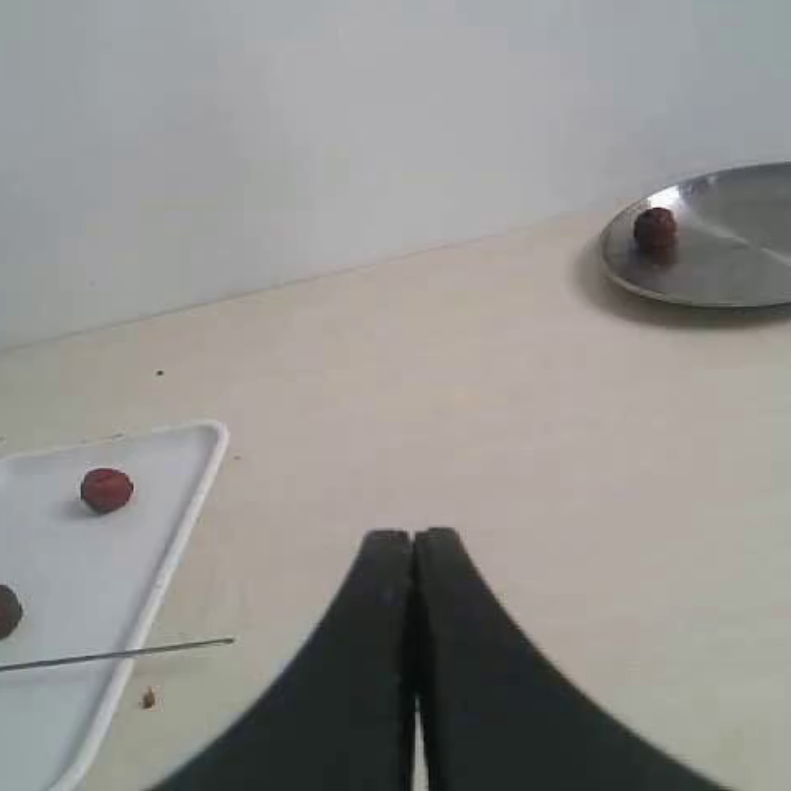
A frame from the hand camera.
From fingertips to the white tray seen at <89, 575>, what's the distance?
369 mm.

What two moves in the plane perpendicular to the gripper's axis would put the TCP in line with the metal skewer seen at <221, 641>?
81 mm to the left, 178 mm down.

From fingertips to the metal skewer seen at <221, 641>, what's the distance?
286 mm.

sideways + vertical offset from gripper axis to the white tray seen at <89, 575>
165 mm to the left, 187 mm down.

